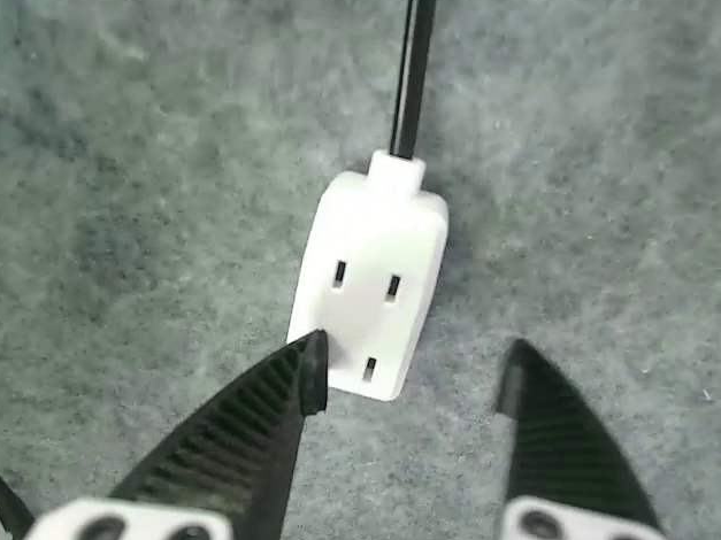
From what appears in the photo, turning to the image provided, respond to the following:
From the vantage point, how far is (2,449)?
16.4 centimetres

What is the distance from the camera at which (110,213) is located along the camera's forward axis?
0.131 metres

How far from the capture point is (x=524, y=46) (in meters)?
0.112

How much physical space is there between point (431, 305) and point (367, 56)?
0.064 meters

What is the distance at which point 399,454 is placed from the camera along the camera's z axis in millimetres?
160

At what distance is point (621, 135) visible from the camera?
0.119 metres

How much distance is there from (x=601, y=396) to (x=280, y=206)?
0.106 meters

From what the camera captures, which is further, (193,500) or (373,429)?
(373,429)

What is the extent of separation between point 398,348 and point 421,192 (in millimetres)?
38

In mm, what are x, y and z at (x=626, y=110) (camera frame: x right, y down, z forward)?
(60, -36, 116)

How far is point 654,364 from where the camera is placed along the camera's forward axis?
0.471 ft

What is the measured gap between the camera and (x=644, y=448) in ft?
0.513

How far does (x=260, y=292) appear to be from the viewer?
0.455 feet

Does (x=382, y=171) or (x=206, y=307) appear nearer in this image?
(x=382, y=171)

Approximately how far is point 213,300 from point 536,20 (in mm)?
103

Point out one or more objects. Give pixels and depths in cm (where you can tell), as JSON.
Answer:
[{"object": "black cord", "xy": [411, 74]}, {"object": "white outlet socket", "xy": [367, 286], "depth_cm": 12.0}]

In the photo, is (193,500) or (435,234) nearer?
(193,500)

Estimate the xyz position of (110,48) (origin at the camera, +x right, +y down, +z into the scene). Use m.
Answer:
(-0.054, -0.048, 0.115)
